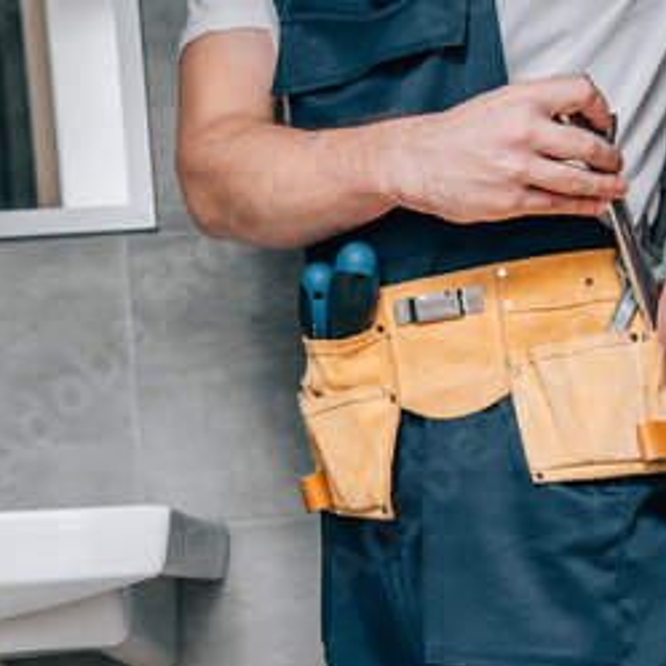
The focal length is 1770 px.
The camera is separated from the tool belt buckle by 1.7 metres.
Seen from the camera, the tool belt pouch at (493, 359) lies at a depth of 1.6 metres.
Measured point to point, the adjustable wrench at (627, 250) and the blue-handled screwdriver at (354, 290) are 0.3 metres apart.
